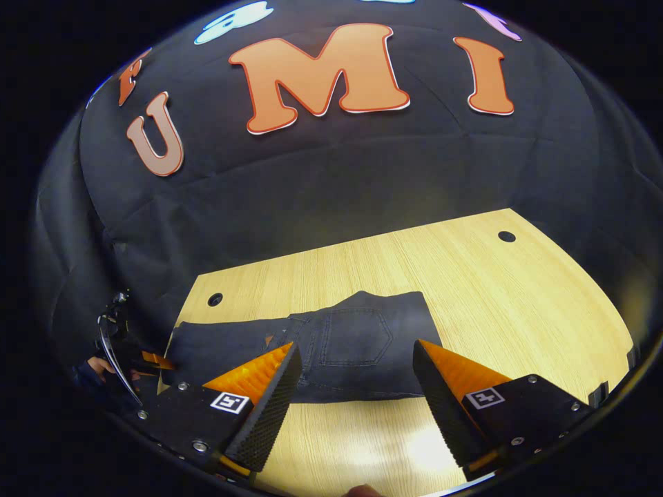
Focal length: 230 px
Can you tell me which is farther away, the surface at (179, 226) or the surface at (310, 358)?
That's the surface at (179, 226).

depth from camera for the surface at (295, 217)
Use centimetres.
Approximately 60.1 centimeters.

what is distance of the surface at (431, 141) to the camera
Use centimetres.
About 43.1 centimeters from the camera.

Camera distance of the surface at (193, 271)? Use centimetres.
It's 75.6 centimeters away.

